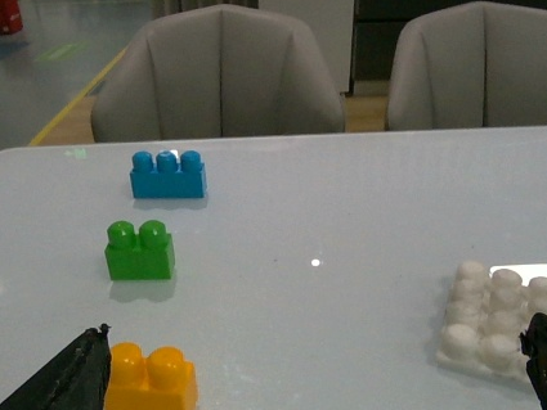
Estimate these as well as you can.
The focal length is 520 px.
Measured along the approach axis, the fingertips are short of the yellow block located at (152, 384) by 0.18 m.
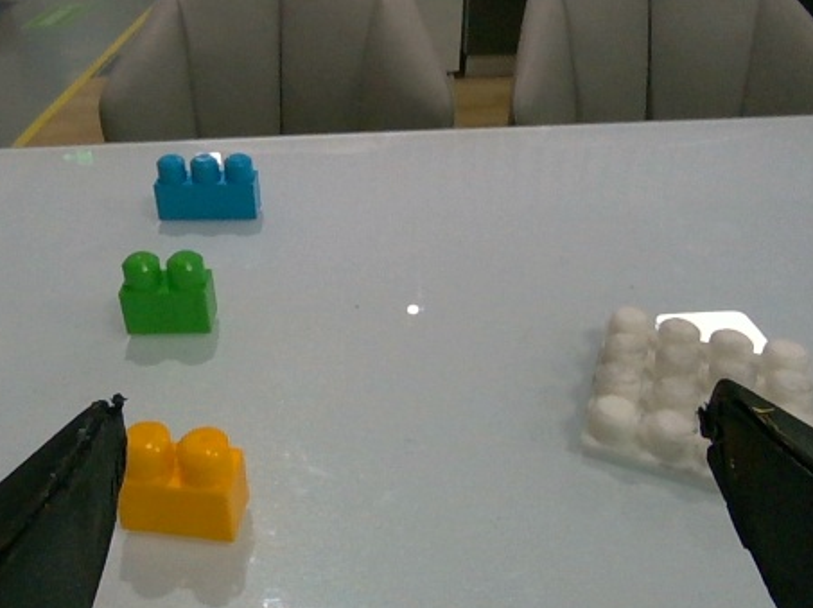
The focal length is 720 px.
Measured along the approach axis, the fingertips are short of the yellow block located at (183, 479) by 0.18 m.
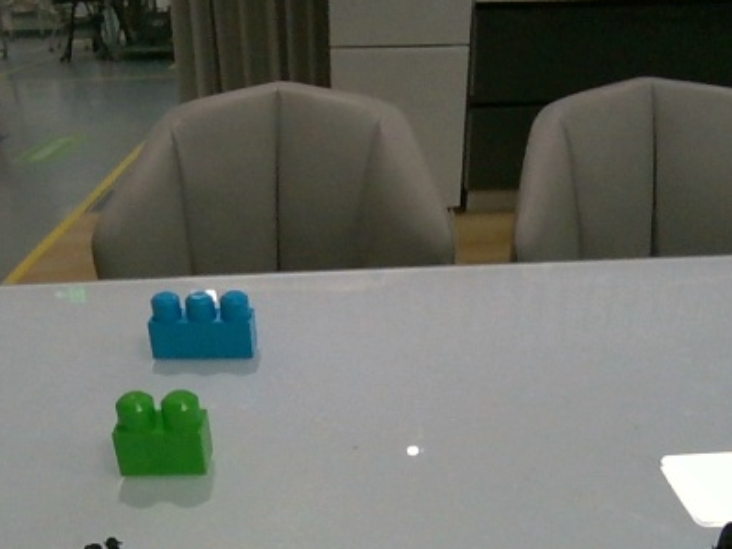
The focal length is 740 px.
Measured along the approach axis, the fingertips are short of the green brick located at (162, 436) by 0.36 m.
